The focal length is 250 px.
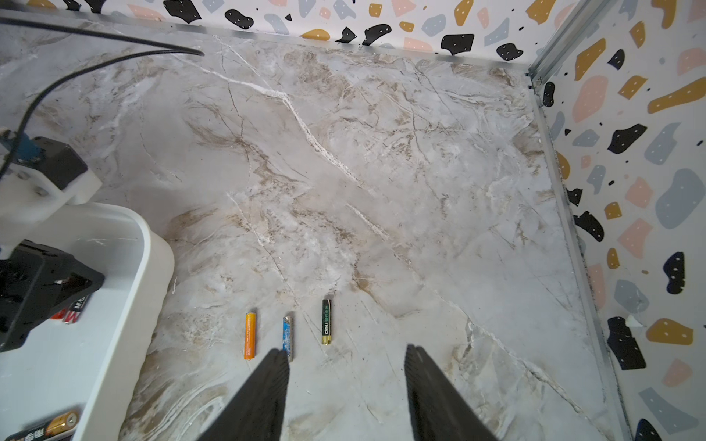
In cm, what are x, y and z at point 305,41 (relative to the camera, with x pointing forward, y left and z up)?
(45.2, 7.7, 30.3)

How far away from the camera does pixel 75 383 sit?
24.3cm

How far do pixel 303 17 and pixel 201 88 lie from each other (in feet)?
0.71

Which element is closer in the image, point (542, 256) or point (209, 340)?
point (209, 340)

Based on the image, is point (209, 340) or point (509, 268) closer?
point (209, 340)

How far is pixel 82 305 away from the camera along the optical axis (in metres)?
0.27

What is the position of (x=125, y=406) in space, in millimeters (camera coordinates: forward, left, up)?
(232, 208, -164)

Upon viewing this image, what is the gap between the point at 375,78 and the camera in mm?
416

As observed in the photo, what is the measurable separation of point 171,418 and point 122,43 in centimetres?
52.4

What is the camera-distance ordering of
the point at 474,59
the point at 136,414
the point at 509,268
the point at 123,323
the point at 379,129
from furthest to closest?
the point at 474,59 → the point at 379,129 → the point at 509,268 → the point at 136,414 → the point at 123,323

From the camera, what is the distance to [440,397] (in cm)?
6.7

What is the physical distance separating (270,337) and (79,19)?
0.60 meters

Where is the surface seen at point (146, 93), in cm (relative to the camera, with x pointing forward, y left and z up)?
(37.7, 30.7, 17.9)

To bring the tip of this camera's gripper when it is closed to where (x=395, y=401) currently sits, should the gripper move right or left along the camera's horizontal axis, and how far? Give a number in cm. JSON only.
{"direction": "right", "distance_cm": 4.9}

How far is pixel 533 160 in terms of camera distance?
1.228ft

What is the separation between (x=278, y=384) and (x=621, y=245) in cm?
46.0

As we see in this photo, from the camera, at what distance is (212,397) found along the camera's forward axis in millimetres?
248

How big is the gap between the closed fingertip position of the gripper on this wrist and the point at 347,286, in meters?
0.20

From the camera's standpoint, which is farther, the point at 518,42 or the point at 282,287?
the point at 518,42

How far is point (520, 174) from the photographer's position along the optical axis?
0.36 meters

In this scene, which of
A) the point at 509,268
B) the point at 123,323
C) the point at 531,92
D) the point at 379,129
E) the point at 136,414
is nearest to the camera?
the point at 123,323

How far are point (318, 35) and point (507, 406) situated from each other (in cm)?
58.9

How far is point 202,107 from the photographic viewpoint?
1.228 feet

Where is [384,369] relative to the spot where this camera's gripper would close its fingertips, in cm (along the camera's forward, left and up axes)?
(17.1, -3.8, -10.0)

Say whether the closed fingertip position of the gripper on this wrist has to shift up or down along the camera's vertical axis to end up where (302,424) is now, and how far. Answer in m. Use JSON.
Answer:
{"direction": "down", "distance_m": 0.139}

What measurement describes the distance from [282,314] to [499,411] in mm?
249

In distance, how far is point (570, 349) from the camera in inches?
11.17
